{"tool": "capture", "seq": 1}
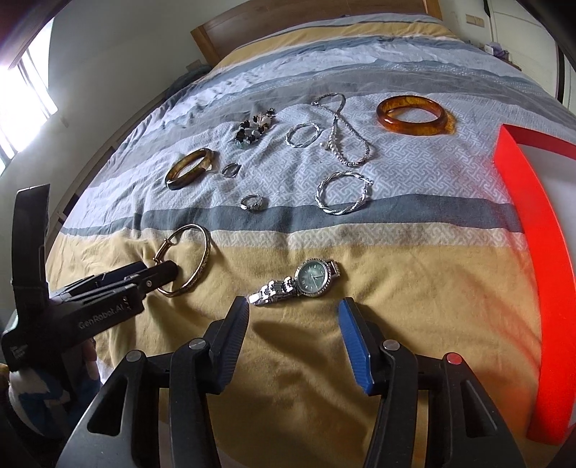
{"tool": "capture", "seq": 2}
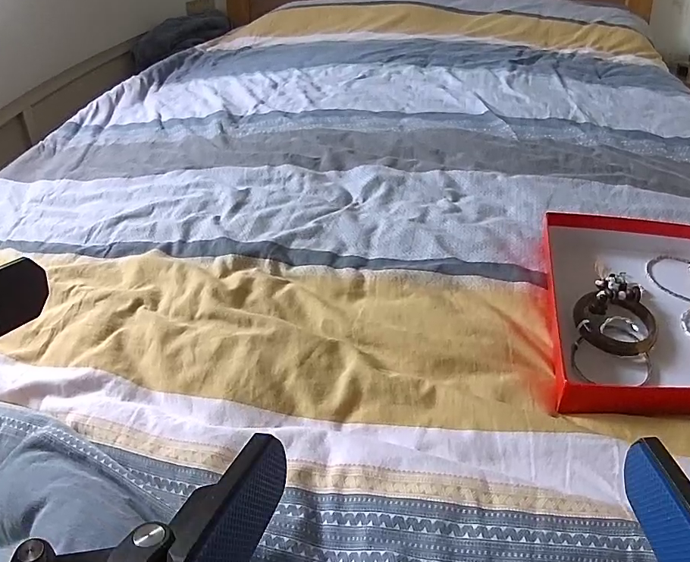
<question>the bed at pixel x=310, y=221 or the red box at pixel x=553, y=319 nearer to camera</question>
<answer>red box</answer>
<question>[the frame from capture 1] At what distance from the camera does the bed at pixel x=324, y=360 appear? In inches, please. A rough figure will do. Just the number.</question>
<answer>4</answer>
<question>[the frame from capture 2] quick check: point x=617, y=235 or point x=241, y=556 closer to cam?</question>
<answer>point x=241, y=556</answer>
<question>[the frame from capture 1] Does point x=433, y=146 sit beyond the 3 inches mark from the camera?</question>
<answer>yes</answer>
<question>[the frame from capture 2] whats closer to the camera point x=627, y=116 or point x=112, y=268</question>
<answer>point x=112, y=268</answer>
